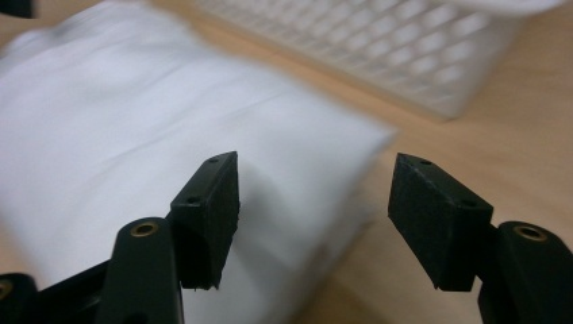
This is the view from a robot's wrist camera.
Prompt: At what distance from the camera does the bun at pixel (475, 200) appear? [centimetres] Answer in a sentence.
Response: I'd need a view that shows the bun, and this one doesn't.

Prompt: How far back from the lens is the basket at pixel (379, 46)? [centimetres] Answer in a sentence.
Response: The basket at pixel (379, 46) is at a depth of 19 cm.

